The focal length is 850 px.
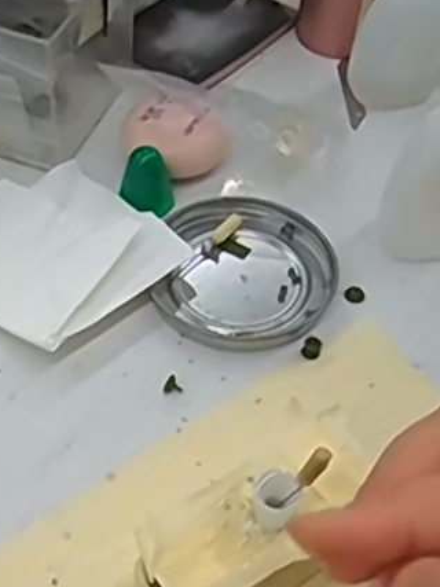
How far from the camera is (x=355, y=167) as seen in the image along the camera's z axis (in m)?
0.40

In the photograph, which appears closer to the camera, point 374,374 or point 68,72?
point 374,374

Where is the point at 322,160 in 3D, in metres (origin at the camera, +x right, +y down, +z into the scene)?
(0.046, -0.059, 0.388)

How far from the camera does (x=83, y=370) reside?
32.8cm

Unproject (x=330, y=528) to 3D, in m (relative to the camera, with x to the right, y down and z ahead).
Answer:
(0.022, 0.048, 0.171)

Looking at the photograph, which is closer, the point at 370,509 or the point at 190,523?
the point at 370,509

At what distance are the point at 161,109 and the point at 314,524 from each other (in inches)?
10.31

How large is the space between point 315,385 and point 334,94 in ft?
0.62

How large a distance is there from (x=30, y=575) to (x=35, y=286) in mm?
115

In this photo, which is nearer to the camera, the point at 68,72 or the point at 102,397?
the point at 102,397

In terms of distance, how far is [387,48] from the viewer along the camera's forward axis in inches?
16.94

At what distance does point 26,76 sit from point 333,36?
18.4 cm

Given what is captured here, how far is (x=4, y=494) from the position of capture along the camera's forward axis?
29.1cm

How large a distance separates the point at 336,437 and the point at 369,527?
110 mm

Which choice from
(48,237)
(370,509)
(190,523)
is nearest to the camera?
(370,509)

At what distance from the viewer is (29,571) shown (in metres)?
0.27

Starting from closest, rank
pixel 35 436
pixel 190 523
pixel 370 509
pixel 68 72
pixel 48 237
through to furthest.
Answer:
pixel 370 509 < pixel 190 523 < pixel 35 436 < pixel 48 237 < pixel 68 72

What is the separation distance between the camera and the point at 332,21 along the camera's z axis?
1.529 feet

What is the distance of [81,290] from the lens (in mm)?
329

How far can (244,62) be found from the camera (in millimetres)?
458

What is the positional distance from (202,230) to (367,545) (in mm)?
224

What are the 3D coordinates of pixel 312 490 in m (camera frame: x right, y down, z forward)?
(0.029, 0.061, 0.264)

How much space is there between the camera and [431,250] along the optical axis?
1.207ft
